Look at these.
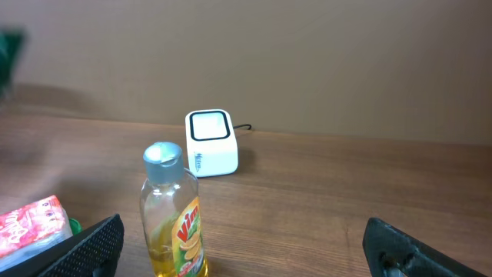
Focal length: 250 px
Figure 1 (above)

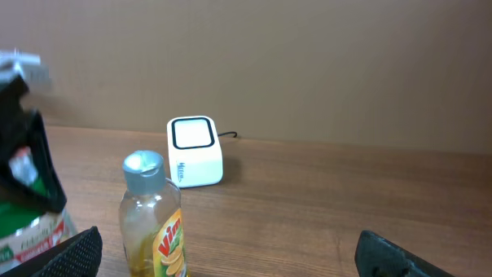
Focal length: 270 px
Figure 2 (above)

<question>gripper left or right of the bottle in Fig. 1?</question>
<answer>Right</answer>
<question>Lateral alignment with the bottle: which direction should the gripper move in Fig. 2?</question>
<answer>Left</answer>
